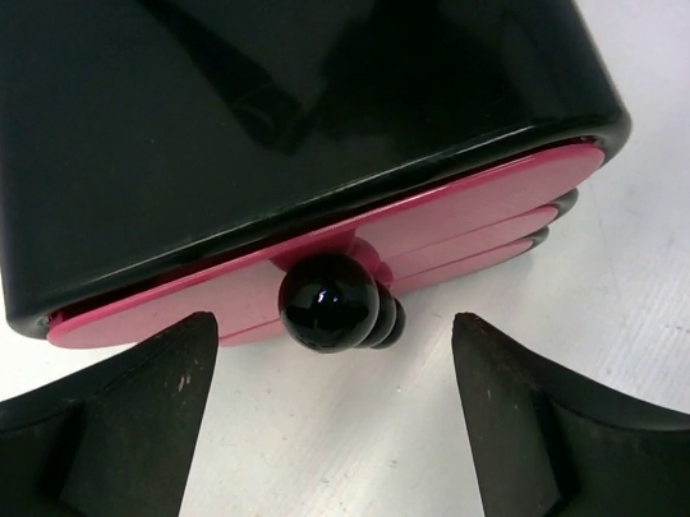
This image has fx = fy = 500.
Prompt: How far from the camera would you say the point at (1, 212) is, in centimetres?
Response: 14.4 cm or so.

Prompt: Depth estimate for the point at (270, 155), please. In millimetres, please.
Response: 130 mm from the camera.

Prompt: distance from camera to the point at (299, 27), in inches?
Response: The camera is 5.4 in from the point at (299, 27).

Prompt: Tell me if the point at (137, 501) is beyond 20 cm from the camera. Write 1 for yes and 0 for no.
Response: 0

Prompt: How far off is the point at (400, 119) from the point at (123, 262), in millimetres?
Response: Best guess: 81 mm.

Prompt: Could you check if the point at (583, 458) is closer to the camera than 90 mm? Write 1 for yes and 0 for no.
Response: 1

